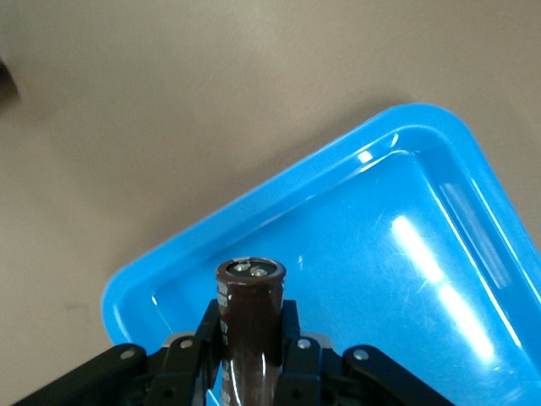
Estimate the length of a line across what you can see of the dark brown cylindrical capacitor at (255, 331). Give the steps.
True span ~ 2.4 cm
Endpoints: (221, 331), (280, 331)
Span in pixels = 280 - 221 = 59 px
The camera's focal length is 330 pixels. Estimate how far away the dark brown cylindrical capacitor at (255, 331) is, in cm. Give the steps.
Distance = focal length * true span / span in pixels = 330 * 2.4 / 59 = 13.4 cm
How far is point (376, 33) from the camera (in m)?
0.209
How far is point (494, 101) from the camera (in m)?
0.205
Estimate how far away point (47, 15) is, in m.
0.235
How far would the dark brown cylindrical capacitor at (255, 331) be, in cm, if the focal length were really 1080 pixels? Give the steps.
Distance = focal length * true span / span in pixels = 1080 * 2.4 / 59 = 43.9 cm
